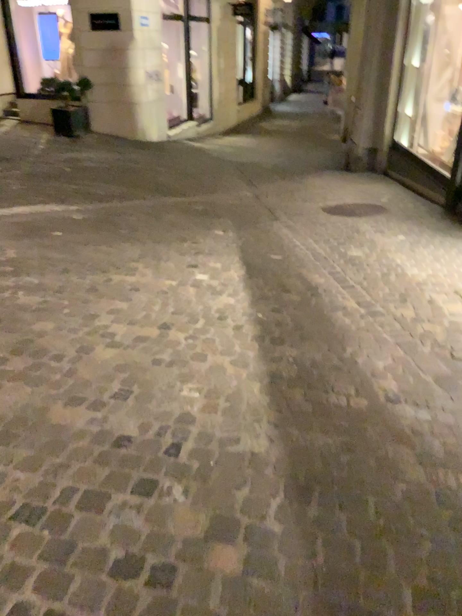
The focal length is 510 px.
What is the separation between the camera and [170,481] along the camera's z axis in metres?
1.75

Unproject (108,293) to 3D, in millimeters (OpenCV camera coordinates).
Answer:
(-812, -51, 3410)

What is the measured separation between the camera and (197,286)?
3598mm

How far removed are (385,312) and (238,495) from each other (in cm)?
191

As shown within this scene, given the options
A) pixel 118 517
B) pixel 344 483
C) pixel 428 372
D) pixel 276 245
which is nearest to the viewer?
pixel 118 517

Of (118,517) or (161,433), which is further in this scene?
(161,433)

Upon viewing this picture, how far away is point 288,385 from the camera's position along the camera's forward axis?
94.3 inches

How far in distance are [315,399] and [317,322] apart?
2.90 feet

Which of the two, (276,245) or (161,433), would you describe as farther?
(276,245)

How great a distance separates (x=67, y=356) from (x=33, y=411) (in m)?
0.49

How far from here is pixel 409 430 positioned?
2.07m

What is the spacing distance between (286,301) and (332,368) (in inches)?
36.2

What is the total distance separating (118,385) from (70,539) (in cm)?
89

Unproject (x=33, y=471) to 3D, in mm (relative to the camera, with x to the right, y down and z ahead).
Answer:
(-686, 595, 1788)

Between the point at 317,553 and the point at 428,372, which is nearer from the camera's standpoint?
the point at 317,553

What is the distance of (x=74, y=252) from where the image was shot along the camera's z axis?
14.0ft

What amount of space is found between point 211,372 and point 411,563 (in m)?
1.25

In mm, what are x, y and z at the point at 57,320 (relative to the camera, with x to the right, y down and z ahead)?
(-1010, 110, 2998)

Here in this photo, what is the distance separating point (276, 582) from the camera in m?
1.38

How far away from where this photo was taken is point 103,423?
206cm

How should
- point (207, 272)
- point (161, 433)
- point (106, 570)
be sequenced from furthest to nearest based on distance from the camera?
point (207, 272)
point (161, 433)
point (106, 570)

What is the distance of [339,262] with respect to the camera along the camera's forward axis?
4.17 meters

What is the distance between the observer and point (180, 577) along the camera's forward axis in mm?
1394
